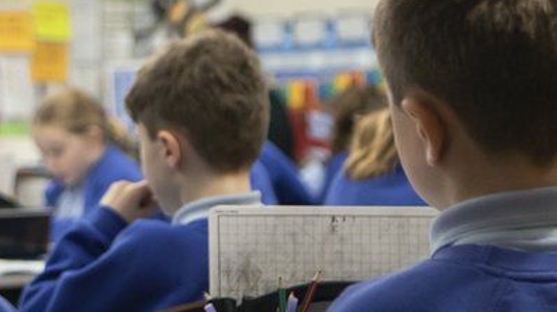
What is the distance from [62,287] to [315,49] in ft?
15.5

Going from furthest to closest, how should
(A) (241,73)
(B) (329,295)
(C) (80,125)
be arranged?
(C) (80,125) > (A) (241,73) > (B) (329,295)

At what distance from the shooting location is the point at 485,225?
4.10 ft

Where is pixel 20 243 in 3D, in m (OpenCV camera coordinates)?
(-0.71, 0.24, 4.60)

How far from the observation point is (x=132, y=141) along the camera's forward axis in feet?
18.0

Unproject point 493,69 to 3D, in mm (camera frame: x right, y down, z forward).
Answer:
(156, -63, 1231)

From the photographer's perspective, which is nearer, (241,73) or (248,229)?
(248,229)

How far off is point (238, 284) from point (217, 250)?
4 cm

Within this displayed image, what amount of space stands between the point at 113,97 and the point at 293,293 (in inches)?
209

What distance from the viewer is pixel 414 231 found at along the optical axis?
6.09 feet

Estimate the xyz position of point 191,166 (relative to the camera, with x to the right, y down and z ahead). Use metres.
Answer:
(-0.14, 0.02, 2.71)

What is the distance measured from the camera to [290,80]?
24.0ft

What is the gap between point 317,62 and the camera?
23.8 feet

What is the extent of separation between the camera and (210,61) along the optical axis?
2774 millimetres

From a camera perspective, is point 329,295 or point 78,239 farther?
point 78,239

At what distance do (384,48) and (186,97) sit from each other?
143 cm

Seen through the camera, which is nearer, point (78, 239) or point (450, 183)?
point (450, 183)

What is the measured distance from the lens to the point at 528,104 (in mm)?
1245

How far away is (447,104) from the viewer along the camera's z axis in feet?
4.11

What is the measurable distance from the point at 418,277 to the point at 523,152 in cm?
13

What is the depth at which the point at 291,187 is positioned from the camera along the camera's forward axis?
4.32 metres

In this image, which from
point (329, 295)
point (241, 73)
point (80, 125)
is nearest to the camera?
point (329, 295)

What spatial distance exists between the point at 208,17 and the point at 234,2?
15 centimetres
